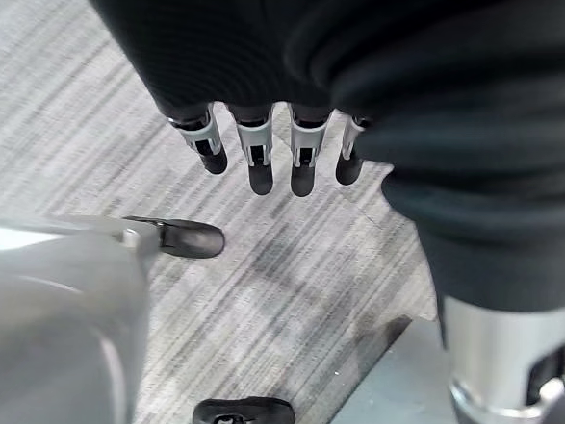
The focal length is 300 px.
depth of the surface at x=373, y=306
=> Approx. 56.8cm
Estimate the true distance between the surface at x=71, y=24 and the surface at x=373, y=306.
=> Approx. 78.4cm
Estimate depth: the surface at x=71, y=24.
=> Approx. 59.9cm
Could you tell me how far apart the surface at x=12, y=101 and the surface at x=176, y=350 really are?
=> Approx. 55.9cm
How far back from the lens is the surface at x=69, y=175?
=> Approx. 57.2cm
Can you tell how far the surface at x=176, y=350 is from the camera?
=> Approx. 54.2cm
